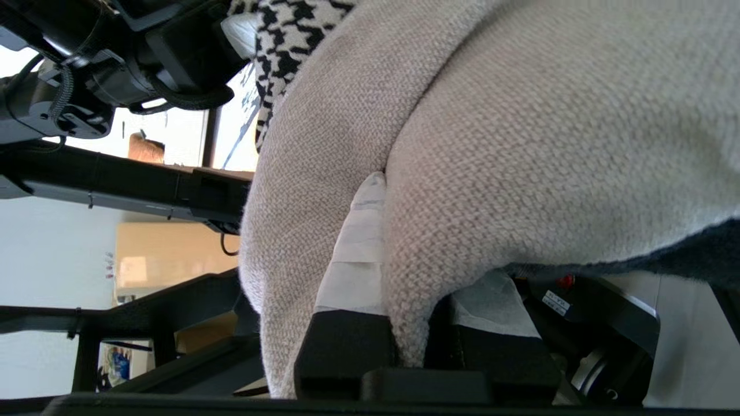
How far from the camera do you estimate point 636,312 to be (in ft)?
1.526

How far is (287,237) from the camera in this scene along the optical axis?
0.416ft

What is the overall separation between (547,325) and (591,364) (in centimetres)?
7.1

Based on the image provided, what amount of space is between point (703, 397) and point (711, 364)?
3.9 cm

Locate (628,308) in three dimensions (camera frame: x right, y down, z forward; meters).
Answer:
(0.329, 0.127, 0.471)

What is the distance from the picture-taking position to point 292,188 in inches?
5.16

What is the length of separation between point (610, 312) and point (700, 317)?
0.092 metres

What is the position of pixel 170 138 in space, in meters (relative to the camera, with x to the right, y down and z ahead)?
(-1.403, -0.494, 2.614)

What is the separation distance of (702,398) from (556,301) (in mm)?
178

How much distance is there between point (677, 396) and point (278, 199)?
0.537m

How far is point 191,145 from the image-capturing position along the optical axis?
8.759ft

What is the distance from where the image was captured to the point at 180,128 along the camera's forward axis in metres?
2.611

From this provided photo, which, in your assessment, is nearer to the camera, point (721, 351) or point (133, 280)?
point (721, 351)

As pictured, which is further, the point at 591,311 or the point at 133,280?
the point at 133,280

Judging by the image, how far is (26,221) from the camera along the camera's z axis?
1024 millimetres

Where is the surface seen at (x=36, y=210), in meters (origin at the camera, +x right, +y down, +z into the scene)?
(-0.925, 0.005, 1.027)

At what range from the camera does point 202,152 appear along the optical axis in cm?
272.2

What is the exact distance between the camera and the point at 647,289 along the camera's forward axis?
1.538 feet

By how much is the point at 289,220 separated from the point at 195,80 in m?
0.230

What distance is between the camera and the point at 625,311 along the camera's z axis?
47.3 centimetres
